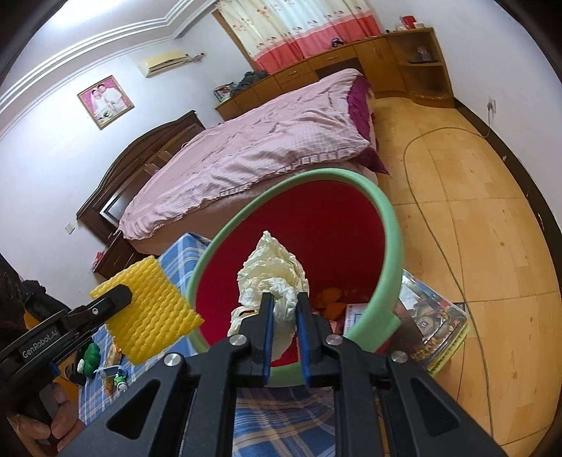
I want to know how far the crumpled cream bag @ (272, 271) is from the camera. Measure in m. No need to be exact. 0.14 m.
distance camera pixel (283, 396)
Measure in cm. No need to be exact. 22 cm.
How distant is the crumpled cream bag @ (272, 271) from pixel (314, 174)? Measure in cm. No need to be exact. 16 cm.
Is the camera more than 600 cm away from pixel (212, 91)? No.
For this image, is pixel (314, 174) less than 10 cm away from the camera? No.
